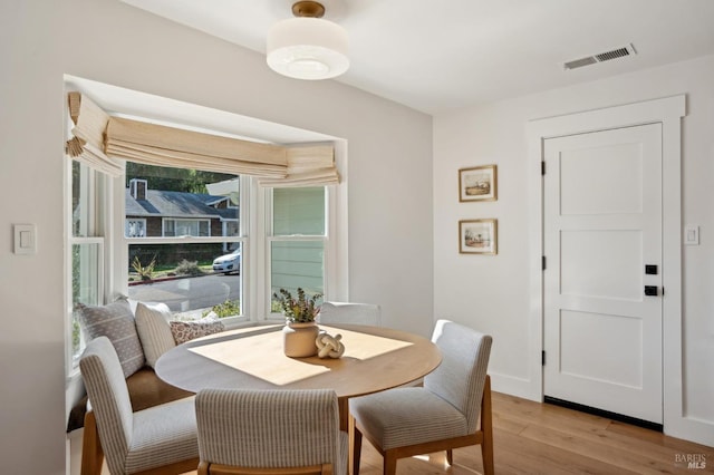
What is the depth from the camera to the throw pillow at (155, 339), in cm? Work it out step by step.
Edges: (137, 303), (154, 367)
Real size across the view ~ 36.6 cm
Size in pixels = sqrt((154 - 137)**2 + (367 - 303)**2) = 66 px
Focal length ~ 410 px
Distance = focal length * real size / size in pixels = 410 * 36.6 / 66 = 227.4 cm
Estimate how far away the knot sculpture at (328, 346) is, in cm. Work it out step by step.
Edges: (315, 345), (344, 345)
Real size across the view ~ 12.4 cm
Size in pixels = 344 - 315 = 29 px
Distance = focal length * real size / size in pixels = 410 * 12.4 / 29 = 175.3 cm
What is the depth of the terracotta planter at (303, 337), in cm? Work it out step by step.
Edges: (282, 330), (319, 330)
Real size across the view ~ 16.3 cm
Size in pixels = 319 - 282 = 37 px
Distance = focal length * real size / size in pixels = 410 * 16.3 / 37 = 180.6 cm
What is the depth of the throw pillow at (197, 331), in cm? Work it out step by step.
Edges: (172, 336), (221, 322)
Real size across the view ~ 30.7 cm
Size in pixels = sqrt((221 - 172)**2 + (336 - 322)**2) = 51 px
Distance = focal length * real size / size in pixels = 410 * 30.7 / 51 = 246.8 cm
